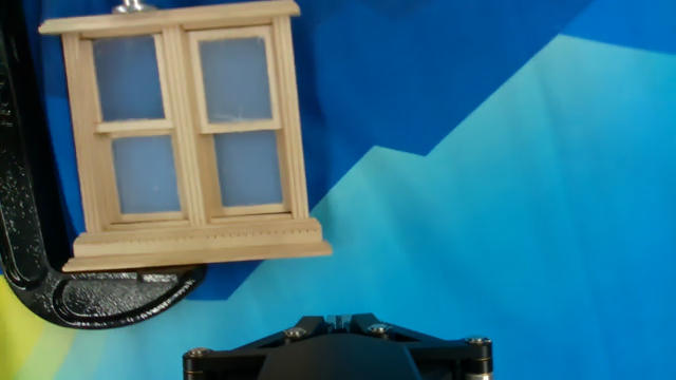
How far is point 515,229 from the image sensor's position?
0.300 m

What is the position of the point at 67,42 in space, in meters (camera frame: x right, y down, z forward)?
(-0.160, -0.090, 0.278)

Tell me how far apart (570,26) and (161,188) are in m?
0.263

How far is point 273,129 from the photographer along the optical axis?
28.8 cm

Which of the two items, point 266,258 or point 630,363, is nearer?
point 266,258

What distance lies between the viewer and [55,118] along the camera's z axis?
29.4 centimetres

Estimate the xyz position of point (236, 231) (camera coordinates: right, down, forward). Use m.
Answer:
(-0.065, 0.021, 0.291)

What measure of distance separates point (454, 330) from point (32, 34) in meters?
0.322

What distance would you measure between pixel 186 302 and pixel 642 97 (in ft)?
1.021

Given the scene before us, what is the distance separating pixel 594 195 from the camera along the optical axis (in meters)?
0.294

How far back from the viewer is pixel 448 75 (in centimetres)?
28.4

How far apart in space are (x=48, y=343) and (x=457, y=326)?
0.279m

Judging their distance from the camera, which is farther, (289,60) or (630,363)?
(630,363)

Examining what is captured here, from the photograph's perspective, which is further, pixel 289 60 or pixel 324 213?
pixel 324 213

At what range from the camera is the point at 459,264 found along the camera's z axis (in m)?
0.306

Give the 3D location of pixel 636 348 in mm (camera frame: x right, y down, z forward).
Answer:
(192, 99, 312)

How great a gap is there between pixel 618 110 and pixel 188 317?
30.0cm

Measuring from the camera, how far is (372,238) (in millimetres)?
305

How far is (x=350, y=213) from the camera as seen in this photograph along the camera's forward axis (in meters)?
0.303

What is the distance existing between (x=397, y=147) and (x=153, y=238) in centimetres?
15.9

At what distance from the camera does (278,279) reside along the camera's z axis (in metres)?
0.314
